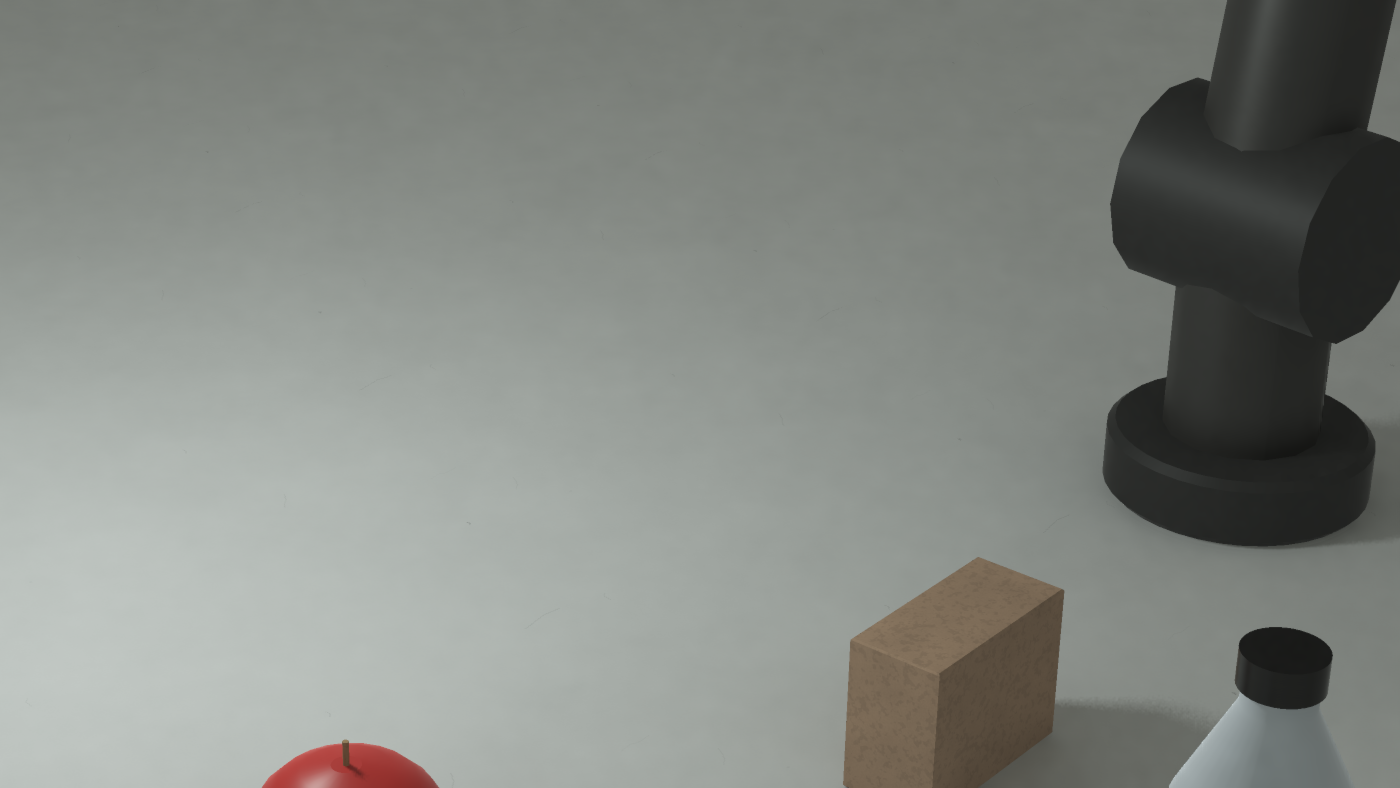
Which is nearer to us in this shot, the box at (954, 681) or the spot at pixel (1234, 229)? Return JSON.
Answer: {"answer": "box at (954, 681)"}
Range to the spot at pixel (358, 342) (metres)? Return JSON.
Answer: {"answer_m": 1.6}
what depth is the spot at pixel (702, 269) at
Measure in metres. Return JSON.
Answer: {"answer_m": 1.7}
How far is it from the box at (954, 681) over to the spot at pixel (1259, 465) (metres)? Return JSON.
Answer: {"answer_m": 0.3}
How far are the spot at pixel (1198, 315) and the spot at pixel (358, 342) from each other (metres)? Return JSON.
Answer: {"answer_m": 0.5}
